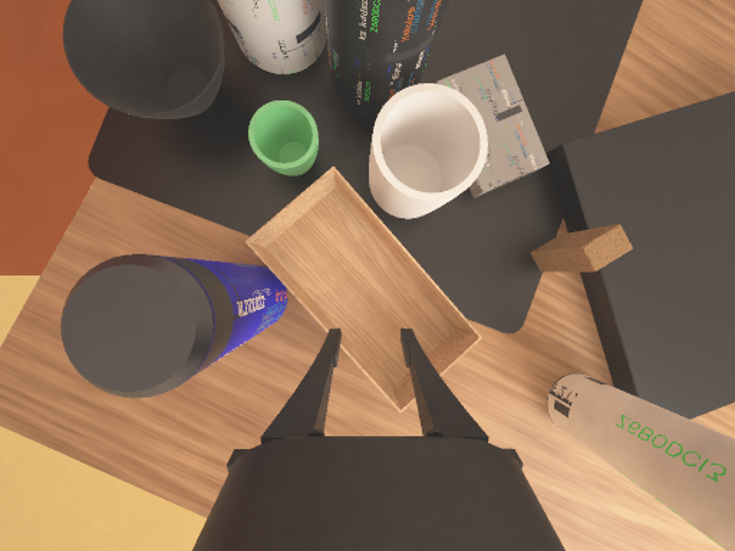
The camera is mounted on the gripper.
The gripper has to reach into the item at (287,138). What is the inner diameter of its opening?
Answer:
Approximately 40 mm
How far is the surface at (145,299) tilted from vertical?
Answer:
Approximately 90 deg
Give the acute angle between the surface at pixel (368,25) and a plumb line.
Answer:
Approximately 0 deg
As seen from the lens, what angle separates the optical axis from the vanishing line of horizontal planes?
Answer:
Approximately 86 deg
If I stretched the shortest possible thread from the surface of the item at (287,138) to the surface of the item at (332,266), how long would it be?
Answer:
Approximately 16 mm
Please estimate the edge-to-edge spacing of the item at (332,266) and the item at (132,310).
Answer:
Approximately 5 mm
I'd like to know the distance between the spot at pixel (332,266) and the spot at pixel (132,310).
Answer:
Approximately 146 mm
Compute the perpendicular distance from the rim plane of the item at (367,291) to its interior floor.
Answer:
Approximately 39 mm
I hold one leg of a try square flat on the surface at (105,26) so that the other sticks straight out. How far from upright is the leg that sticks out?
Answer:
Approximately 61 deg
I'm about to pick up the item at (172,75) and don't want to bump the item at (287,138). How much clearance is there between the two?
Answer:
Approximately 28 mm
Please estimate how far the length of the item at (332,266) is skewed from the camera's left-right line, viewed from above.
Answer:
Approximately 49 deg
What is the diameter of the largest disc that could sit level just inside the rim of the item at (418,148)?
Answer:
Approximately 63 mm
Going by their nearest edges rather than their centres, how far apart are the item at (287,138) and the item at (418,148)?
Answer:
Approximately 38 mm
